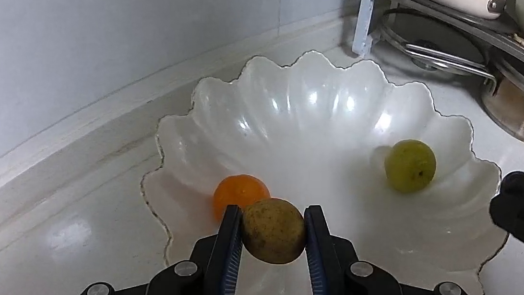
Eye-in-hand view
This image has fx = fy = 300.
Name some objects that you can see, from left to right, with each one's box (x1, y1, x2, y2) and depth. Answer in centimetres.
orange fruit: [212, 174, 271, 221]; 21.2 cm
green fruit: [384, 140, 437, 193]; 23.2 cm

